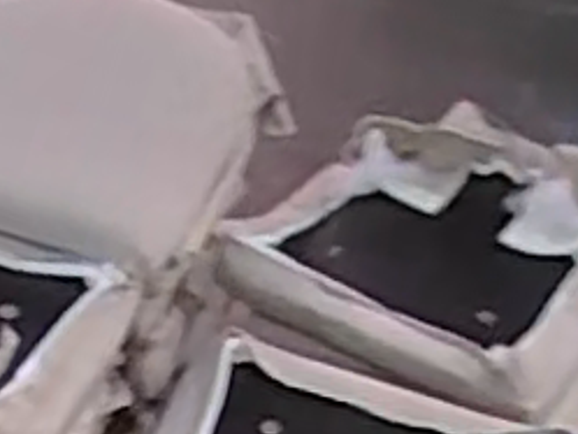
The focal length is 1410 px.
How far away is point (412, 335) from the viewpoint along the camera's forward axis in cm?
173.0

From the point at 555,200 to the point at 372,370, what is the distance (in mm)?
311

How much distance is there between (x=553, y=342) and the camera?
5.355 ft

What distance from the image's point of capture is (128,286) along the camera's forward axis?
157.9 cm

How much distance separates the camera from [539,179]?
1.824m

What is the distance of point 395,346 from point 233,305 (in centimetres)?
24.6

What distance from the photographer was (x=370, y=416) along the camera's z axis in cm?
164.4

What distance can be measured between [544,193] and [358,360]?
31.5 cm

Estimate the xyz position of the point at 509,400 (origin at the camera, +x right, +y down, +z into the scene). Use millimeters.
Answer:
(251, 210, 1644)

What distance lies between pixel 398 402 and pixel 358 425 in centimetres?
6.0

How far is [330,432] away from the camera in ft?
5.311

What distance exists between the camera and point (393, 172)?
6.082 ft

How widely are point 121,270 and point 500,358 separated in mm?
437

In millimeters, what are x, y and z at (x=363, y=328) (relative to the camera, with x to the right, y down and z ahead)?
(90, 137, 1742)

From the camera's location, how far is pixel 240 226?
1825 mm

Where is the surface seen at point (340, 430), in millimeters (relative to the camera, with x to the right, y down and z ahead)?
(58, 244, 1621)

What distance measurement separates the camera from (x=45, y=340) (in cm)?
153.3
